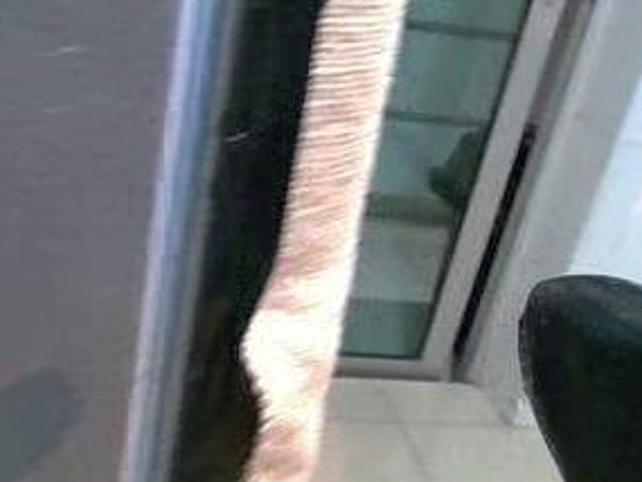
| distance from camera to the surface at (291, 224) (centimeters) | 16.7 |
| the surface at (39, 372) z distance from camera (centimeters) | 17.5 |
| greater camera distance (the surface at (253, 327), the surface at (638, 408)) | surface at (253, 327) |
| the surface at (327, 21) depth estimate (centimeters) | 15.1 |
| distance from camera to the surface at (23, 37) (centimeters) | 14.1 |
